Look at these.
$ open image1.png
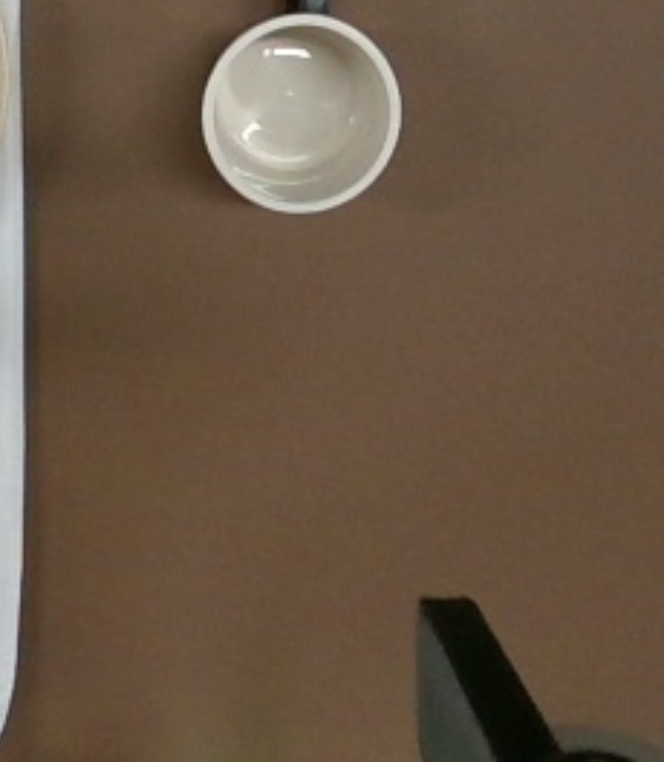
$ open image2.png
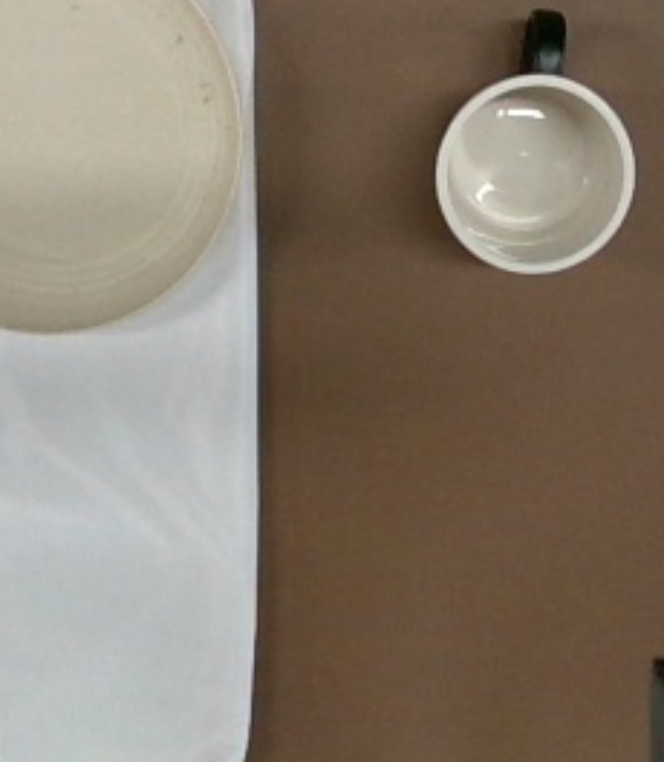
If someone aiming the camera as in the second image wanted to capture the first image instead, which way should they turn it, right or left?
right
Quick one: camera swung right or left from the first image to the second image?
left
